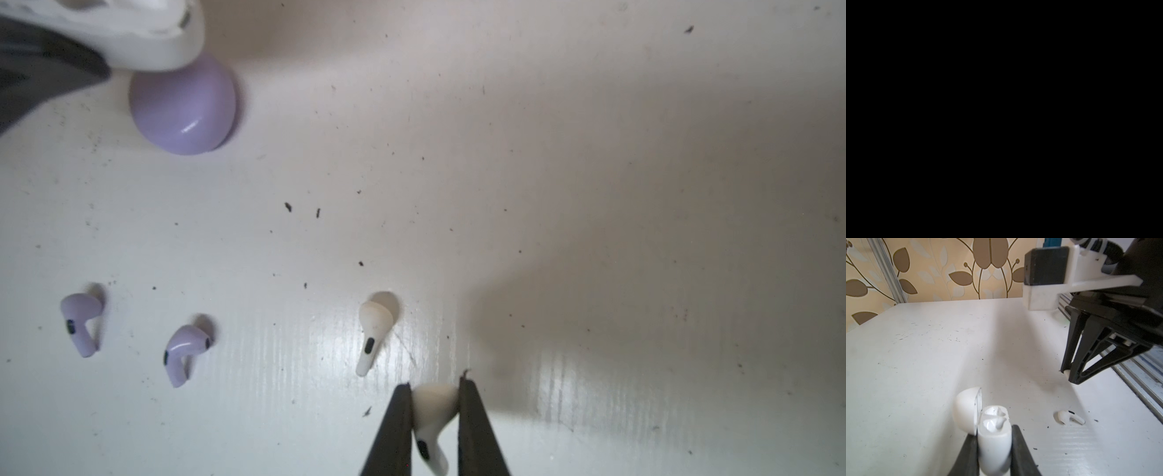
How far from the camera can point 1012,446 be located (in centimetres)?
7.7

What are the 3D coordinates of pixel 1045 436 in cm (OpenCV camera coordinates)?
(5.0, 9.3, 17.0)

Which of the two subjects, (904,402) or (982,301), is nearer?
(904,402)

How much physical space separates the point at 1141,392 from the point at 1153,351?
12.9cm

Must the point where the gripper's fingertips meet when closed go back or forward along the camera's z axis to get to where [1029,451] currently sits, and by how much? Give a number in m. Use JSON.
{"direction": "back", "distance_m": 0.023}

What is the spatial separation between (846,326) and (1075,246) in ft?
2.215

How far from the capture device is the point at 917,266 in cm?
58.2

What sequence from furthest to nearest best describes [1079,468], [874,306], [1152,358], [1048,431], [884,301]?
[884,301], [874,306], [1152,358], [1048,431], [1079,468]

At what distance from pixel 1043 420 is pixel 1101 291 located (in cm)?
15.6

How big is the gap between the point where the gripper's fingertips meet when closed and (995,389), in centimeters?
13.0

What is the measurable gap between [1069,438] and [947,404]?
0.172m

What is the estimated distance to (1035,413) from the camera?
0.633 feet

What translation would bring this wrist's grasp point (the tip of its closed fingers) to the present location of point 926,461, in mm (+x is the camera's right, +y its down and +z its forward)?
(-83, 62, 53)

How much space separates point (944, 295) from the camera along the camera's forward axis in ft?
2.159

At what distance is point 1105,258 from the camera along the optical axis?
0.419 ft

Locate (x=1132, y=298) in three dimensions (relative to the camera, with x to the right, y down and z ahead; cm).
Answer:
(10.3, -4.4, 11.6)

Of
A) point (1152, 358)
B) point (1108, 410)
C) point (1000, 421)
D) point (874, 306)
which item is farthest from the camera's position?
point (874, 306)

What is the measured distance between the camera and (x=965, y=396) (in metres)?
0.087

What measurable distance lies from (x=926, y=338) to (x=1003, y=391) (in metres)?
0.270

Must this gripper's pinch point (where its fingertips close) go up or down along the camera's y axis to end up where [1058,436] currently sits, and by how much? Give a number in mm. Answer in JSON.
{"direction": "down", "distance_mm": 42}

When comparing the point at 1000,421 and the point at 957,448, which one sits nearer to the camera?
the point at 1000,421

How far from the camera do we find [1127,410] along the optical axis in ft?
0.649

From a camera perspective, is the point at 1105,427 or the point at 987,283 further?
the point at 987,283

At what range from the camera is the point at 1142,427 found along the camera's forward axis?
7.10 inches

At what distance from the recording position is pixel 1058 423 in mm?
182

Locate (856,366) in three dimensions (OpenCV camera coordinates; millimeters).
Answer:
(-328, 19, 271)

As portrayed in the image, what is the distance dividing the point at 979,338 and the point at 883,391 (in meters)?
0.219
